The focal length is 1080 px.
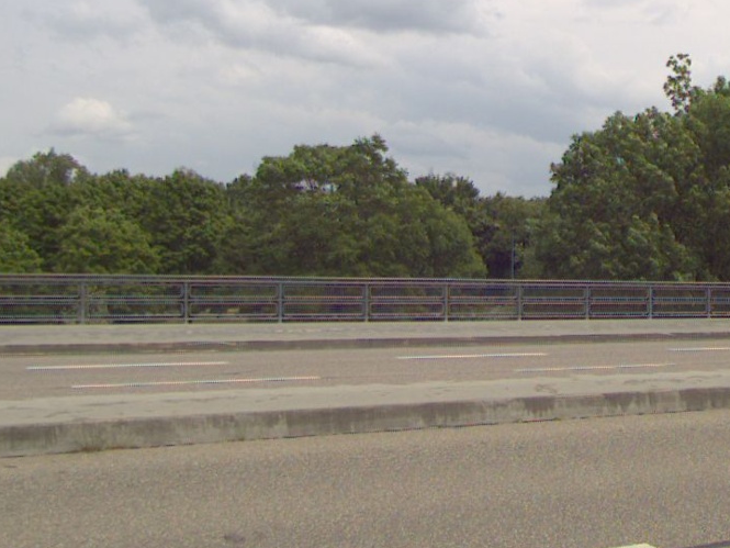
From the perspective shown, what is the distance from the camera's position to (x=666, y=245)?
32.6 metres

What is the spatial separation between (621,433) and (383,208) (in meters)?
62.0

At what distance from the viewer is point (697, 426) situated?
8.99 metres

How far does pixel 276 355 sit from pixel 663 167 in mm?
19294

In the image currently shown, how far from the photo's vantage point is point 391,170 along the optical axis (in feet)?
237

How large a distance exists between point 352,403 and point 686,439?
8.73ft

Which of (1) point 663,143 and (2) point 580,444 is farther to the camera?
(1) point 663,143

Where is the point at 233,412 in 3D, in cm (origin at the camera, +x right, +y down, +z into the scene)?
(-97, 99, 824)

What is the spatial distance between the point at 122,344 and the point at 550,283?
19021 mm

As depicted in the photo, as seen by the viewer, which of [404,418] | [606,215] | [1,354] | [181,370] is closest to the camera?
[404,418]

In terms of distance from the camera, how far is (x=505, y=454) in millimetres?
7822

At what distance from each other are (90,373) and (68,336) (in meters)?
6.01

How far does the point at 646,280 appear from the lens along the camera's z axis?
32865mm

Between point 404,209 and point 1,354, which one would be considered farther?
point 404,209

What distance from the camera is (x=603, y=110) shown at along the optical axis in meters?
35.3

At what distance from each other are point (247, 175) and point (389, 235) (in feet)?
38.2

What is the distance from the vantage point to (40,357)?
56.7ft

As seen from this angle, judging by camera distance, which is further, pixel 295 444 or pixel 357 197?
pixel 357 197

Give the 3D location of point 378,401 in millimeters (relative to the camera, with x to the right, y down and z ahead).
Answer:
(120, 995, 8884)

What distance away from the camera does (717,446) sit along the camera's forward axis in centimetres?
813

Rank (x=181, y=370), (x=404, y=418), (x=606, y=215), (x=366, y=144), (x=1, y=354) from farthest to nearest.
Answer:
(x=366, y=144) > (x=606, y=215) > (x=1, y=354) > (x=181, y=370) > (x=404, y=418)

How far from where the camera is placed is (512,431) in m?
8.70

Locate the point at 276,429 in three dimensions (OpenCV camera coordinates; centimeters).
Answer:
(-66, 114, 834)
